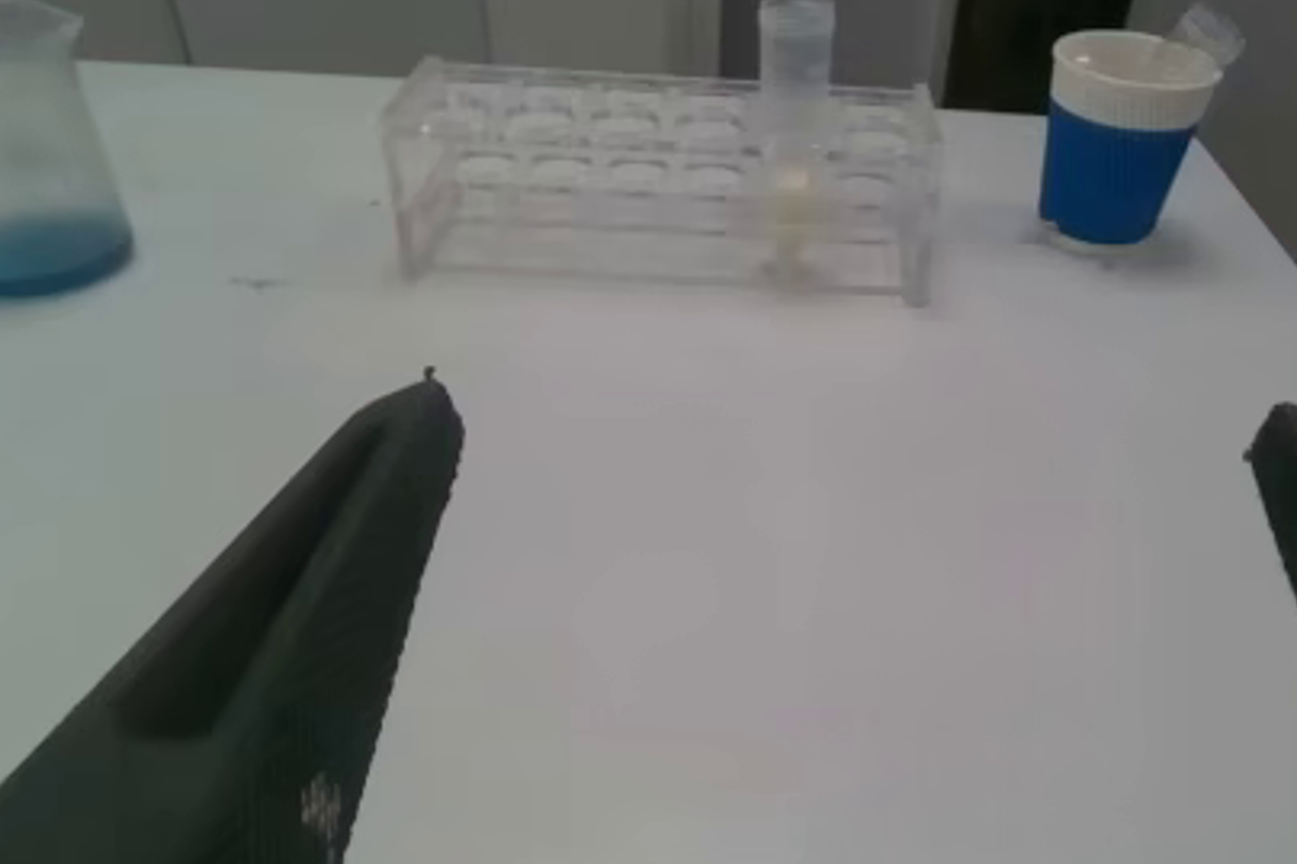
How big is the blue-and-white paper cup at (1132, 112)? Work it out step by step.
Physical size ≈ 10.0 cm
Edges: (1121, 242), (1140, 34)
Size in pixels = √((1140 - 1121)² + (242 - 34)²) = 209 px
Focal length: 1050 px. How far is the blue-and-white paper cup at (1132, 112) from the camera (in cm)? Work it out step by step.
Distance from the camera = focal length × physical size / size in pixels = 1050 × 10.0 / 209 = 50.2 cm
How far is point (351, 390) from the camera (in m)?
0.408
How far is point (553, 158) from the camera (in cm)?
46.1
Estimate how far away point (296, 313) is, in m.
0.448
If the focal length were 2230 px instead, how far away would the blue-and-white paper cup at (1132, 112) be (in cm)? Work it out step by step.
Distance from the camera = focal length × physical size / size in pixels = 2230 × 10.0 / 209 = 106.7 cm
